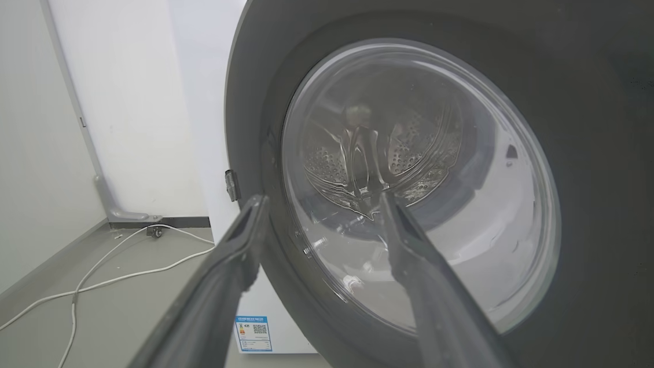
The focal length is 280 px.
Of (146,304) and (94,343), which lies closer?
(94,343)

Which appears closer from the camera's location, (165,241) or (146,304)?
(146,304)

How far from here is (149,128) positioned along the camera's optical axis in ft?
3.35

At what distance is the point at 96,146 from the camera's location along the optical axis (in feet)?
3.44

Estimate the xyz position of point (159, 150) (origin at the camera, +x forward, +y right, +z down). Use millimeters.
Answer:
(1055, -625, -123)

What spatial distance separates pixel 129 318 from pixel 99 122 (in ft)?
2.30

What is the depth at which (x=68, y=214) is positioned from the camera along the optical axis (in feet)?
3.16

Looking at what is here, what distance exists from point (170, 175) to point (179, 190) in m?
0.07

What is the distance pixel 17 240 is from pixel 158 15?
0.80 meters

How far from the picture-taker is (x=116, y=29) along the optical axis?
891 millimetres

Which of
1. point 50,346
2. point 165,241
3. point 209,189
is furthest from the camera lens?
point 165,241

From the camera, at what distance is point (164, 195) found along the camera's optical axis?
1.13m

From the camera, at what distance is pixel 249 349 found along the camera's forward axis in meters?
0.62

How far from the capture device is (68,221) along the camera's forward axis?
96.4 centimetres

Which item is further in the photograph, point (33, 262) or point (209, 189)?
point (33, 262)

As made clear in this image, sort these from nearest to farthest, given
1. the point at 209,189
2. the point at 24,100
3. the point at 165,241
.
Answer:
the point at 209,189 < the point at 24,100 < the point at 165,241

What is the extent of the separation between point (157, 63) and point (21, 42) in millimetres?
372

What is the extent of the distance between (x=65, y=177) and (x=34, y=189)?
0.378ft

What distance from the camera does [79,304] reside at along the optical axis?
32.29 inches

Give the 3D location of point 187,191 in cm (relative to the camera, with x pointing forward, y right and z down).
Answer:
(112.2, -55.3, 3.0)

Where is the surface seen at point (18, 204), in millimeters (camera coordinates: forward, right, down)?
(799, -910, 61)

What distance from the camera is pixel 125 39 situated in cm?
90.3

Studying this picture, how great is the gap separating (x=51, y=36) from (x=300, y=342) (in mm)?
1206
